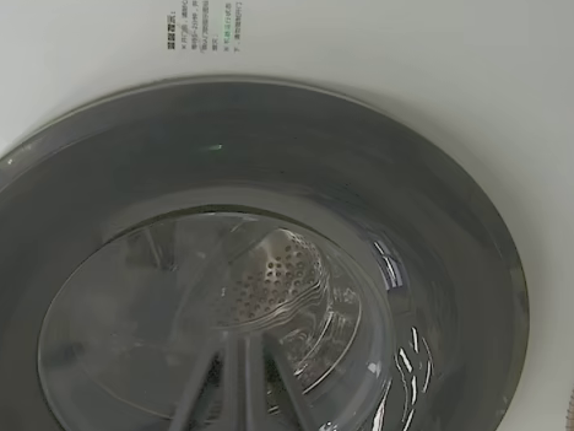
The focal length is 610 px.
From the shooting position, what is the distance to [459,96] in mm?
448

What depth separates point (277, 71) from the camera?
42.1 cm

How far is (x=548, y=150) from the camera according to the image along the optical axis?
0.475 metres

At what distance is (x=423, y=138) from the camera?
0.413m

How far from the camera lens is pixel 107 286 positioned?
19.08 inches

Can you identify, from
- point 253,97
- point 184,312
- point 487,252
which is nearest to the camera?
point 253,97

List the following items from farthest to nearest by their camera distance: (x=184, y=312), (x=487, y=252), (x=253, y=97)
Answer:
(x=184, y=312) → (x=487, y=252) → (x=253, y=97)

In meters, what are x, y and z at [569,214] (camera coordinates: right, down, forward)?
(0.218, 0.000, 0.499)

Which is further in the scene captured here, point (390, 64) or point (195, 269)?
point (195, 269)

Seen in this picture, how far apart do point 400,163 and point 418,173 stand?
1.5 cm

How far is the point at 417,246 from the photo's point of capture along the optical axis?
18.01 inches

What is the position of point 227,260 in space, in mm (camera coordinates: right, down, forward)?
(-53, 38, 511)

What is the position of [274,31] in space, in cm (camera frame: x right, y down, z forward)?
(-1.1, -11.8, 41.0)

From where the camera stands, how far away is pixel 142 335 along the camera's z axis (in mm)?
524

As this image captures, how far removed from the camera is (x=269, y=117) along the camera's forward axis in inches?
15.39

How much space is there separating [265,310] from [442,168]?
0.672 ft

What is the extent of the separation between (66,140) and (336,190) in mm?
183

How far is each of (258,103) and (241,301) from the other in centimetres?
20.9

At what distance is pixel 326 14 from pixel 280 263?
203 mm

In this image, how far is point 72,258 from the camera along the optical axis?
0.433m

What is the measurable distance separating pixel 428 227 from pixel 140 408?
1.030ft

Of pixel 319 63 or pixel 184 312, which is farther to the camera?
pixel 184 312

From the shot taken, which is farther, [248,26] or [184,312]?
[184,312]
